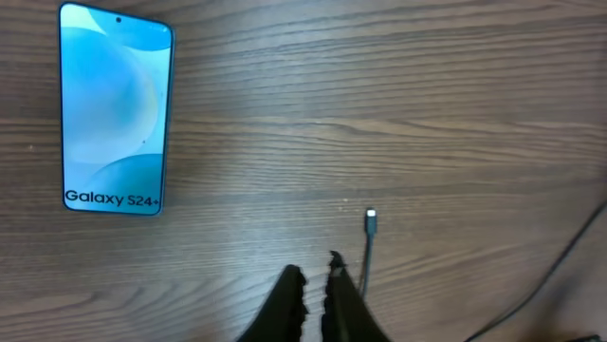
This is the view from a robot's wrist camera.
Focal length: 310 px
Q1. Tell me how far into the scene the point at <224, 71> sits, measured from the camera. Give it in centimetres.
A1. about 25.4 centimeters

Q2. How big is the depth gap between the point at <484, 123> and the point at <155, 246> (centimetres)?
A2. about 4.8 centimeters

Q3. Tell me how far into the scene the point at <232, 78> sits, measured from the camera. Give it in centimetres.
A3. about 25.7 centimeters

